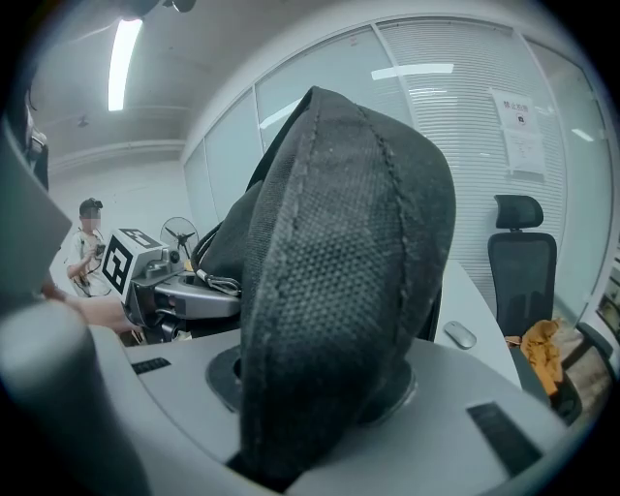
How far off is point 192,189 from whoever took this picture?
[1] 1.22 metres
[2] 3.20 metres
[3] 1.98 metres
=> 3
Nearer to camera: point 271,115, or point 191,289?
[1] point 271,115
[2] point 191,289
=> 2
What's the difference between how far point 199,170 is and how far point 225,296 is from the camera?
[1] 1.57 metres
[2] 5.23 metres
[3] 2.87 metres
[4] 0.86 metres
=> 1
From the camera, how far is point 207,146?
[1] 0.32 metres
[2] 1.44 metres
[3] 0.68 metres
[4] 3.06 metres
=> 2
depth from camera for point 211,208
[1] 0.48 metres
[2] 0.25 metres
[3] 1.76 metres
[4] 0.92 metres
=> 3
